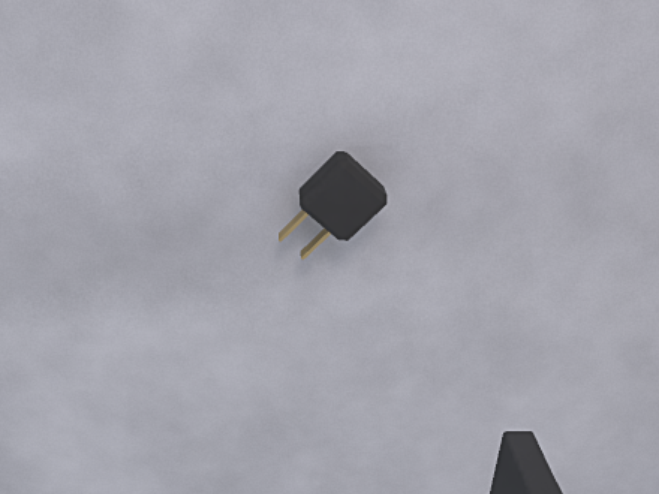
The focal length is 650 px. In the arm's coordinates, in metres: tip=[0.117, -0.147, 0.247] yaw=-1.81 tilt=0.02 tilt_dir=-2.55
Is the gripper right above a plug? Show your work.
Plug: pixel (337, 201)
Going straight down, the gripper lands at: (257, 195)
Offset right in the picture ≈ 0.032 m
Offset up in the picture ≈ 0.005 m
Picture right, in the arm's axes = (cos(yaw), sin(yaw)) = (cos(-1.81), sin(-1.81)) = (-0.237, -0.972)
Picture up, in the arm's axes = (-sin(yaw), cos(yaw)) = (0.972, -0.237)
Move = offset right · picture right + offset up · picture up = 0.032 · (-0.237, -0.972) + 0.005 · (0.972, -0.237) = (-0.003, -0.032) m
Goal = tip + move = (0.117, -0.147) + (-0.003, -0.032) = (0.114, -0.179) m
Distance to move = √((-0.003)² + (-0.032)²) = 0.032 m
Lined up (within 0.02 m)? 0.032 ≥ 0.02, so no
